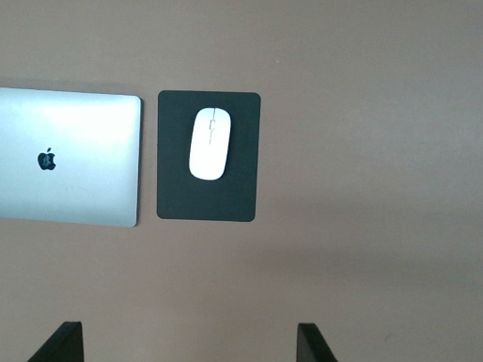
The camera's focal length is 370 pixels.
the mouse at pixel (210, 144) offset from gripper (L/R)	right 6 mm
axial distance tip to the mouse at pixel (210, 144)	418 mm
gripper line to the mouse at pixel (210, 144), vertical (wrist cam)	up 120 mm
